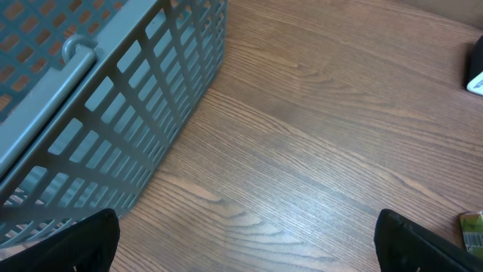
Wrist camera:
Prompt: How much should the claw move across and up or down to aim at the basket near <96, 116>? I need it in inches. Just the number. Count right and down as positive.
Response: [-4.2, -0.3]

Prompt: How much more must the gripper move forward for its fingers to be level with the basket near <96, 116>? I need it in inches. Just the number.
Response: 3.7

